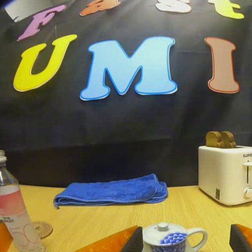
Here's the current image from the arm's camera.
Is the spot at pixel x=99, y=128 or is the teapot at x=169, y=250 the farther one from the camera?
the spot at pixel x=99, y=128
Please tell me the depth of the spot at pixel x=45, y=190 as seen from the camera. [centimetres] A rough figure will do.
63 cm
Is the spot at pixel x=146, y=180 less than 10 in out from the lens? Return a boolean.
false
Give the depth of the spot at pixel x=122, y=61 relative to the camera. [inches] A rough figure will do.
26 in
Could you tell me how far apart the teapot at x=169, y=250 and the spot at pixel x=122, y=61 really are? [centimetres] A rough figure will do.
68 cm
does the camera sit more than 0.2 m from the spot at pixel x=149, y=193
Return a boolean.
true
